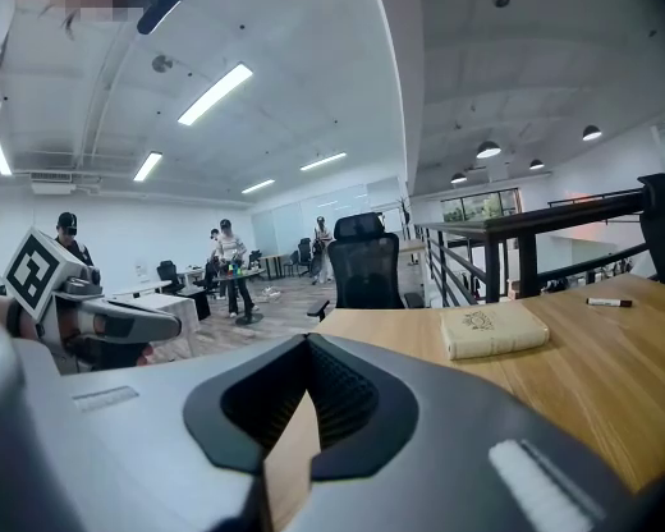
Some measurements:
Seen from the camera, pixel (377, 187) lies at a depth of 5.08m.
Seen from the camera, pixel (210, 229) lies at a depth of 5.06m.
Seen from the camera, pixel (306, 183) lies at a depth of 5.51m.
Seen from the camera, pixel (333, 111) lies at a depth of 3.30m.
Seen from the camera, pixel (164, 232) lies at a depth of 3.86m.
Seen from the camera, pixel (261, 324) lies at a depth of 2.63m.
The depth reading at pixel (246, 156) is 4.33m.
